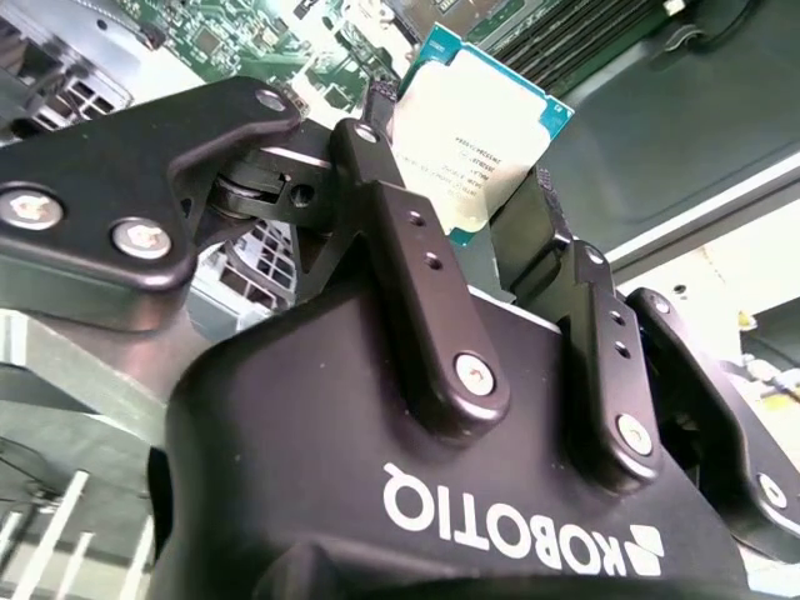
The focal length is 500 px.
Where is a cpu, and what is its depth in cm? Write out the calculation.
Location: (481, 115)
Edges: (400, 98), (523, 178)
Size in the image = √((523 − 400)² + (178 − 98)²) = 147 px
Actual size ≈ 4.0 cm
Distance = focal length × actual size ÷ size in the image = 500 × 4.0 ÷ 147 = 13.6 cm
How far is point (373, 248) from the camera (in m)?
0.078
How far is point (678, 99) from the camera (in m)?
0.237
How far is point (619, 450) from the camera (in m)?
0.064
